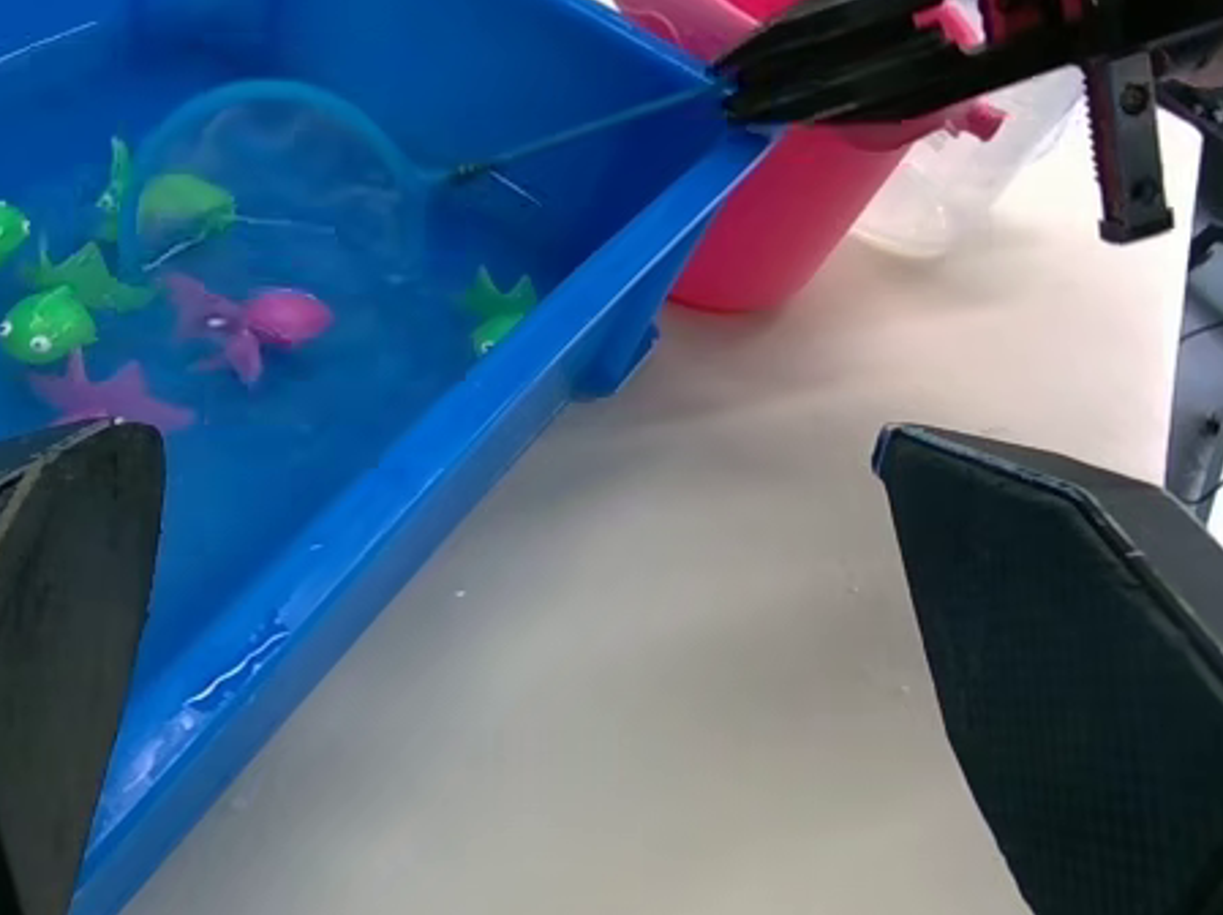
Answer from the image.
Question: How far does the green fish near (44, 322) lie from the point of view of this shot (centimeters)?
Answer: 22.3

Question: How much is the width of the green fish near (44, 322) (centimeters)?
Answer: 1.8

